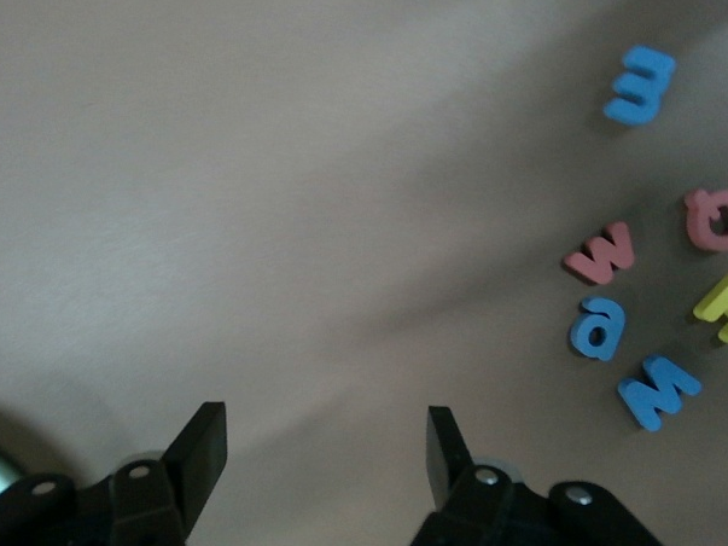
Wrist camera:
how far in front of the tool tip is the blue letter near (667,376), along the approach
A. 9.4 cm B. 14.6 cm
A
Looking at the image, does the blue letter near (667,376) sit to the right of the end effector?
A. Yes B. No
A
